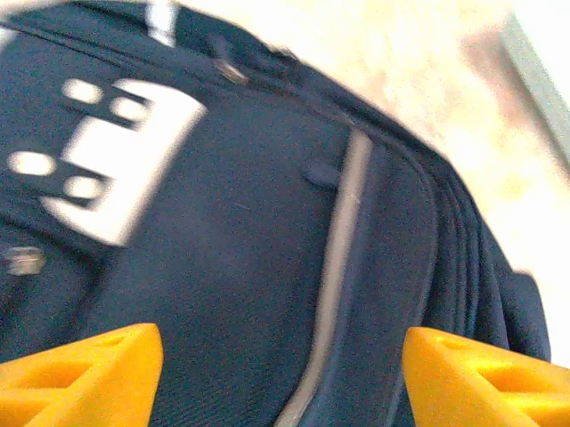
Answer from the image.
Q1. Estimate the true distance between point (89, 225) and point (36, 304). (Unit: metres) Tell me briefly.
A1. Straight-line distance, point (89, 225) to point (36, 304): 0.052 m.

Q2. What's the z-distance of point (36, 304) from the camera (metres)? Answer in a sentence.
A2. From the viewpoint of this photo, point (36, 304) is 0.198 m away.

Q3. nearer the camera? point (450, 362) or point (228, 16)
Answer in a sentence.
A3. Point (450, 362) and point (228, 16) differ in depth, and the closer of them is point (450, 362).

Q4. Checking: how far is point (450, 362) from point (88, 346) (metres)? Answer in a sentence.
A4. From point (450, 362) to point (88, 346) it is 0.077 m.

